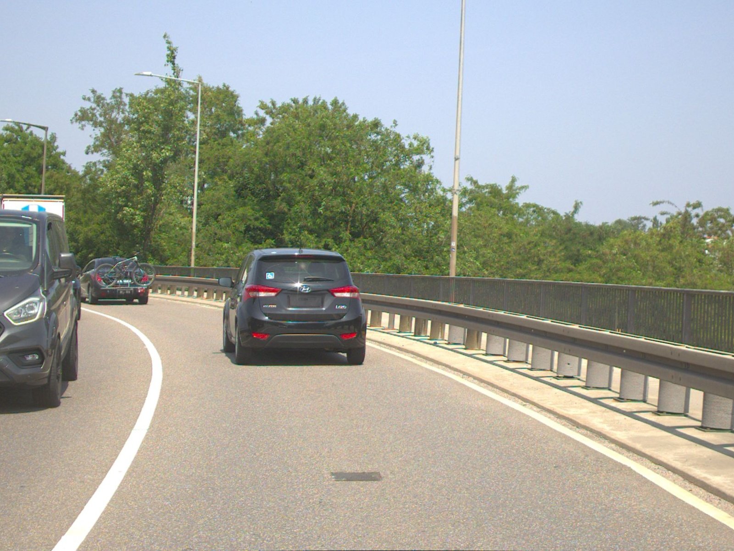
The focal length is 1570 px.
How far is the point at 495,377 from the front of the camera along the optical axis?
61.1ft

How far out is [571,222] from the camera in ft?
247

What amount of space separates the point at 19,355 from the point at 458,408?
4.32m

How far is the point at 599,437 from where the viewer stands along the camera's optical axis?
13.0 m

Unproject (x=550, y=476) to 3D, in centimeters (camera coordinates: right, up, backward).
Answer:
(128, -139, -1094)

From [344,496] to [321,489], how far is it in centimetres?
18

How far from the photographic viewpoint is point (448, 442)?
41.9 feet

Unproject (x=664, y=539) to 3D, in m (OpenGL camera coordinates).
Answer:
(1.62, -1.43, -8.53)

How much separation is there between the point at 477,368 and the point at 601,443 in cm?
727

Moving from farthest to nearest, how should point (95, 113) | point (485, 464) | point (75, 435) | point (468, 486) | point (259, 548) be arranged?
point (95, 113), point (75, 435), point (485, 464), point (468, 486), point (259, 548)

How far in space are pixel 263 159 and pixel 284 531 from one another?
2271 inches

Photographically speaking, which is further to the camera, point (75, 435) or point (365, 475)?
point (75, 435)

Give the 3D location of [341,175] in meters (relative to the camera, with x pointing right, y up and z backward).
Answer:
(-1.04, 4.07, -64.54)

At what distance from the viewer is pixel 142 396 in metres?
16.5

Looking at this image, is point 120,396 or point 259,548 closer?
point 259,548

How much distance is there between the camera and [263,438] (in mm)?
12999

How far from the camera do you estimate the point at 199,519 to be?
29.5ft

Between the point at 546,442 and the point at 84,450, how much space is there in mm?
3677

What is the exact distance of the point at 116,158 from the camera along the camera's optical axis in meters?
79.1

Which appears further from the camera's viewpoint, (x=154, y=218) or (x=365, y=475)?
(x=154, y=218)

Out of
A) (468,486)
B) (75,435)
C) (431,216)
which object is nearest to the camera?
(468,486)

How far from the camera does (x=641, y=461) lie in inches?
451

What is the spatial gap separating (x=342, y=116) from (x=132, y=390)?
164 ft
